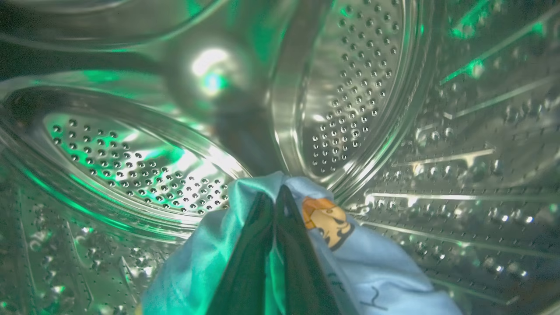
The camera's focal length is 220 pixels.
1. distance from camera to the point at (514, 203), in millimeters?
It's roughly 177mm from the lens.
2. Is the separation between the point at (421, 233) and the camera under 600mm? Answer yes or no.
Yes
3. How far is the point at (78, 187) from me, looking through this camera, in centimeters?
The point at (78, 187) sits about 27.0cm away.
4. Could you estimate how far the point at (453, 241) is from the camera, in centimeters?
About 21.0cm from the camera.
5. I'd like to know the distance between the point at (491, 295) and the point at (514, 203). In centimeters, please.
Close to 8.1cm.
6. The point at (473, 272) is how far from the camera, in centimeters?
18.6cm.
